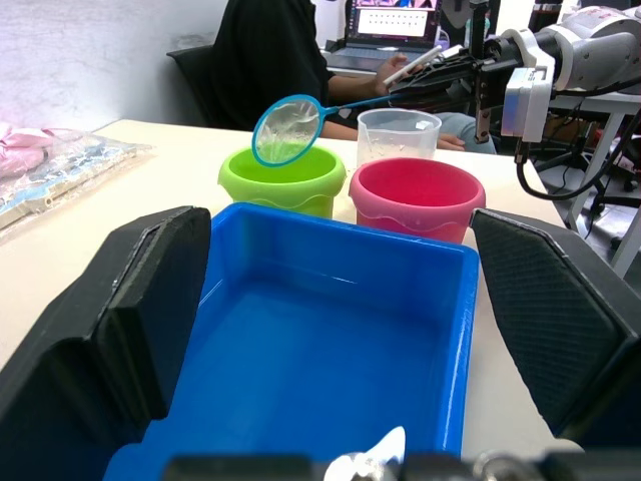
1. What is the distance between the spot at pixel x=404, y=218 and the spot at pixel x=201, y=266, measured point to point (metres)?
Best guess: 0.225 m.
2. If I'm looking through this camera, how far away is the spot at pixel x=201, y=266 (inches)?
Somewhere near 3.6 in.
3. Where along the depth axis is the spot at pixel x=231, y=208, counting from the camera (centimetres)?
That's 31.1 cm.
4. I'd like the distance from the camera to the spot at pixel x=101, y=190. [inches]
It's 21.1 in away.
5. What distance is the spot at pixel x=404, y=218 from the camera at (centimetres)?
Looks like 29.7 cm.
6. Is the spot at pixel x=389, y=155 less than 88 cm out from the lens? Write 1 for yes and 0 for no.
1
